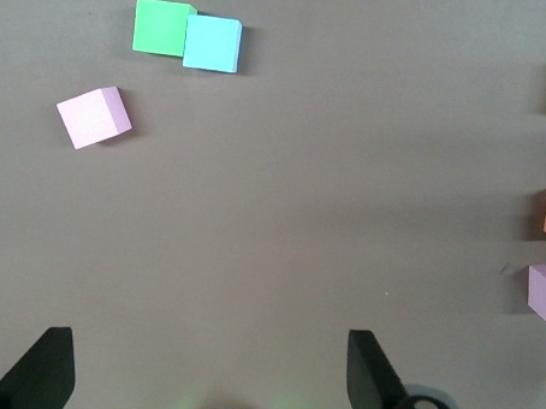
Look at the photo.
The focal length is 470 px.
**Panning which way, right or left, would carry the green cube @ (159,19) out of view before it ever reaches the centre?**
Right.

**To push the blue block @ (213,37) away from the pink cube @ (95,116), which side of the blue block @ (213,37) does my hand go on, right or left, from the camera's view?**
Left.

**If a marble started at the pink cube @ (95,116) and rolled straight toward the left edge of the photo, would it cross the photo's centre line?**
No.

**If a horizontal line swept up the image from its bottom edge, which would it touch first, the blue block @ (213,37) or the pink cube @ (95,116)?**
The pink cube.

